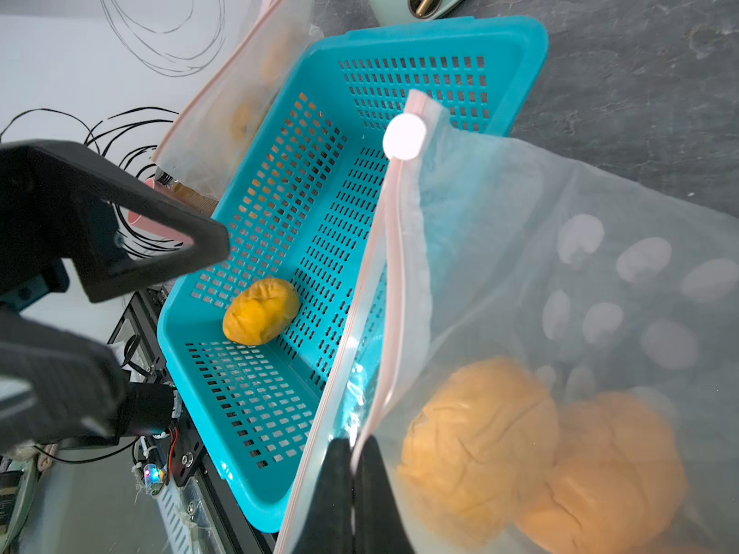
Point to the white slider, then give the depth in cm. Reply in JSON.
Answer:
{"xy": [403, 137], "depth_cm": 10.7}

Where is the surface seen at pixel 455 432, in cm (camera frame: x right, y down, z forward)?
(3.7, 6.3, 13.7)

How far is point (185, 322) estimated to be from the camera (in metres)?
0.340

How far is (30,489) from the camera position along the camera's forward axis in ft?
1.904

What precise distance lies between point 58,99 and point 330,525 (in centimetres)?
68.6

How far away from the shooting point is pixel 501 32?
20.7 cm

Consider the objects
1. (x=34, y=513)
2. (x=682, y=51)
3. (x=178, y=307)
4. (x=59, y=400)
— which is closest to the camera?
(x=59, y=400)

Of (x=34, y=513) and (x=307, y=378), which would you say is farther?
(x=34, y=513)

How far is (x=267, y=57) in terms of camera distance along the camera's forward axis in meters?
0.320

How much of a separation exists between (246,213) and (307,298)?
11.6cm

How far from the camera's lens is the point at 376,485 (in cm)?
7.3

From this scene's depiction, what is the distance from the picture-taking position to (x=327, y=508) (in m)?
0.066

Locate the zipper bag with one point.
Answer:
[517,215]

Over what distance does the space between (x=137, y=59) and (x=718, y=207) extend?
74.1cm

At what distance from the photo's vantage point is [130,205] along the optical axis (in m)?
0.118

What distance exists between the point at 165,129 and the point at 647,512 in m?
0.744

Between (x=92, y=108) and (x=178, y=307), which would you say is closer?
(x=178, y=307)

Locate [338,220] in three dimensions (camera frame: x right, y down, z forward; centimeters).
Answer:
(-3.9, -6.4, 37.8)

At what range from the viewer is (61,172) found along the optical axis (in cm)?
11.4
